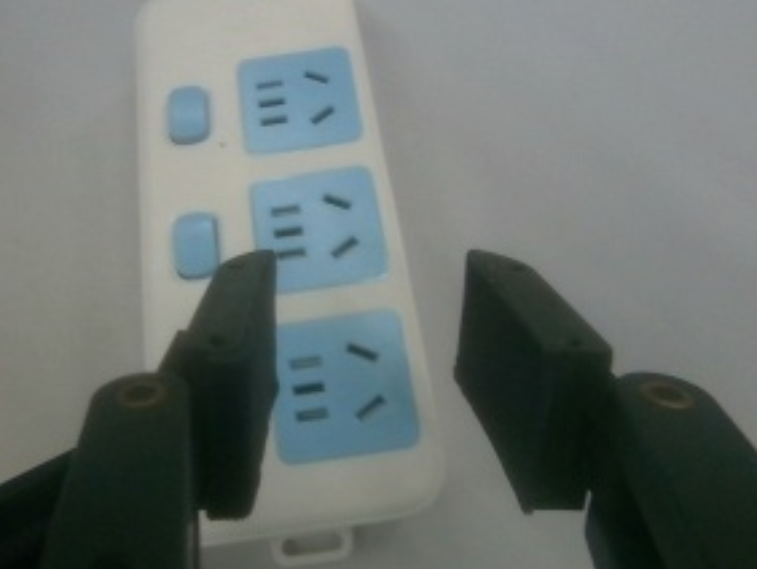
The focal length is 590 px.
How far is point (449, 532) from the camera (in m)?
0.158
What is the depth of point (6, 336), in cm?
18.3
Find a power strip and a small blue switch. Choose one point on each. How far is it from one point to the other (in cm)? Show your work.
Power strip: at (261, 167), depth ≈ 16.6 cm
Small blue switch: at (194, 226), depth ≈ 16.0 cm
Gap in the image plane ≈ 2.5 cm
Depth gap = 16.6 - 16.0 = 0.6 cm
Straight-line distance = √(gap in the image plane² + depth gap²) = √(2.5² + 0.6²) = 2.6 cm
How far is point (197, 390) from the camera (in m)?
0.073
